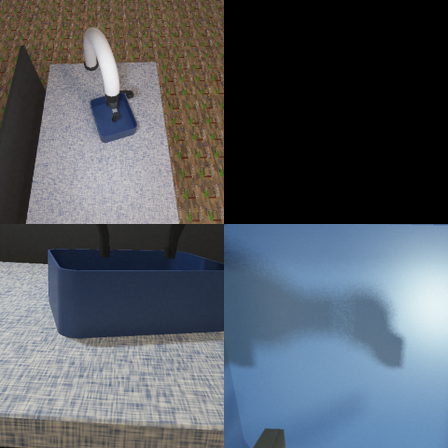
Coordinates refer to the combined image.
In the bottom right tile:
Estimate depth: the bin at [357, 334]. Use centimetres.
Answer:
Roughly 18.1 centimetres
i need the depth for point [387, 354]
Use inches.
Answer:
Roughly 7.3 inches
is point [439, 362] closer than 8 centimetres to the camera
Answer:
No
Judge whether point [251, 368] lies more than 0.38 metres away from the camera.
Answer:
No
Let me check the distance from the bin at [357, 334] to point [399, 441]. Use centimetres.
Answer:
Roughly 10.6 centimetres
